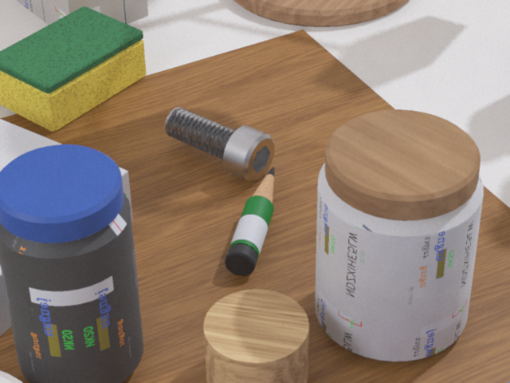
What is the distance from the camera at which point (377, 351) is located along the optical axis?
606 millimetres

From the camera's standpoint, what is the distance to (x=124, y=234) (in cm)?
55.6

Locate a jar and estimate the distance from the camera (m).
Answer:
(69, 266), 0.542 m

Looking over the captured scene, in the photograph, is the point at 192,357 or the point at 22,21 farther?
the point at 22,21

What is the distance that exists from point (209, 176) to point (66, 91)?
112 millimetres

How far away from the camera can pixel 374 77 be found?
0.830 m

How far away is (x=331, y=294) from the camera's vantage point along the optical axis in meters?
0.605

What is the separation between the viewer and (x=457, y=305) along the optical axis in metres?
0.602

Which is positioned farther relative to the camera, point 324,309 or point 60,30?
point 60,30

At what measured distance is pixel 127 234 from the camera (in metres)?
0.560

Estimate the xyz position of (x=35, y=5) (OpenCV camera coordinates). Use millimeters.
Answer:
(-162, -137, 897)

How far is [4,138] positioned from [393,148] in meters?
0.251

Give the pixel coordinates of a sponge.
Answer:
(70,67)

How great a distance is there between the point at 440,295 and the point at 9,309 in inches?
8.16

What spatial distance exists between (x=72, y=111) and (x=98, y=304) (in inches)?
9.90

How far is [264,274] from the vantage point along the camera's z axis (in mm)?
671

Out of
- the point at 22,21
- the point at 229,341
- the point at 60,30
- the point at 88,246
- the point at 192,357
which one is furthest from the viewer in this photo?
the point at 22,21

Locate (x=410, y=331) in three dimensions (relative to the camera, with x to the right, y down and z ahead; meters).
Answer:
(0.077, 0.069, 0.596)

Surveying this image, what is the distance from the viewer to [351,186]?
55.9 cm
